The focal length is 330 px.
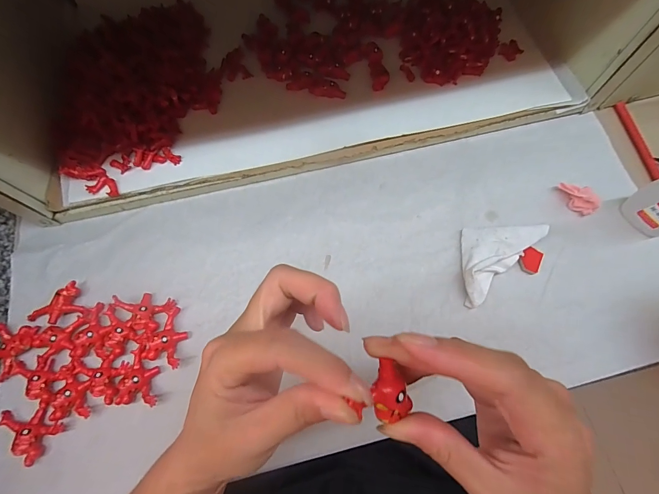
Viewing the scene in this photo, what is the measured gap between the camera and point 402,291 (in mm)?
304

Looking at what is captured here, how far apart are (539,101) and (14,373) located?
0.55 m

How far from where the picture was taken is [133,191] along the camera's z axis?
326mm

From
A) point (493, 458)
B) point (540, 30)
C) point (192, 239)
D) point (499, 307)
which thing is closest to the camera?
point (493, 458)

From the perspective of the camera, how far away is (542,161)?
1.134 ft

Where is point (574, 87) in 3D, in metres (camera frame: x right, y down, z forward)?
(0.251, -0.164, 0.344)

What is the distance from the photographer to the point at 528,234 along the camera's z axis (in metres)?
0.30

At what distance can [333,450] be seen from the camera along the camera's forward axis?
256 mm

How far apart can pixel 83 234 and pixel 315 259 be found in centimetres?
22.7

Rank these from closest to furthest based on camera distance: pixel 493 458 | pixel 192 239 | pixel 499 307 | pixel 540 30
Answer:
pixel 493 458, pixel 499 307, pixel 192 239, pixel 540 30

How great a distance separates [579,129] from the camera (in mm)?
357

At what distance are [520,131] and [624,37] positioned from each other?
10.4 centimetres

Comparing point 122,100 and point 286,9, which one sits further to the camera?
point 286,9

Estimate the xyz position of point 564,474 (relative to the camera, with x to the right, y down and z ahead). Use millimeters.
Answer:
(89, 86, 126)

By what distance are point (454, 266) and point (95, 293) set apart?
333mm

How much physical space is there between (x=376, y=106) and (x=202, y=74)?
0.19 m

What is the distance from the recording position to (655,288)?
298 millimetres

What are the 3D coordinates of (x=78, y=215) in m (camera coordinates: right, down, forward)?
(-0.246, -0.031, 0.328)

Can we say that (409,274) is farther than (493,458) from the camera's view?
Yes

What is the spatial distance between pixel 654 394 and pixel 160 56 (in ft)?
4.42

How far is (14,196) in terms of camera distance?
28.1 cm

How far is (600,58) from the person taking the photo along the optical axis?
31.9cm

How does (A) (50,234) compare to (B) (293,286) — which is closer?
(B) (293,286)
